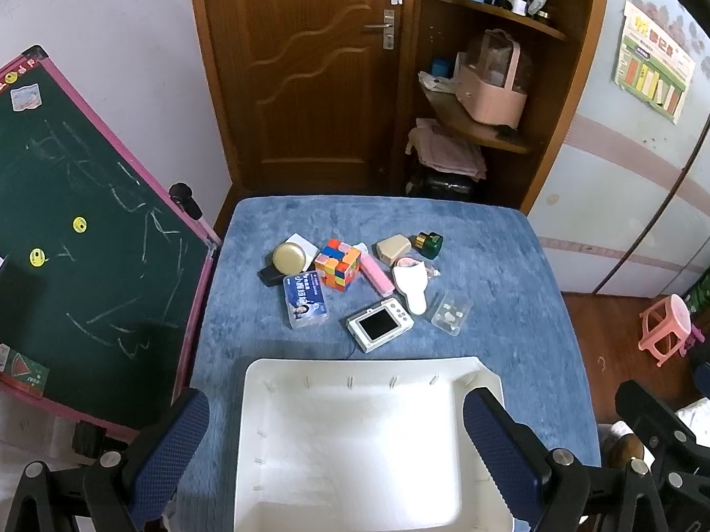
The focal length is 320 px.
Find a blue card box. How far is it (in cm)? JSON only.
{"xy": [305, 300], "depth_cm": 46.7}
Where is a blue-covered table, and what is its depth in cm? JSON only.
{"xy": [512, 277], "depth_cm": 52.4}
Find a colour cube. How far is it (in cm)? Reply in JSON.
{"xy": [339, 264], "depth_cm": 47.5}
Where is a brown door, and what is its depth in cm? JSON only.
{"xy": [312, 61], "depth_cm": 103.7}
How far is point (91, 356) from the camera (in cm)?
39.4
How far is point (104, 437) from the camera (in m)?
0.369
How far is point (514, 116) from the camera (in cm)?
74.9
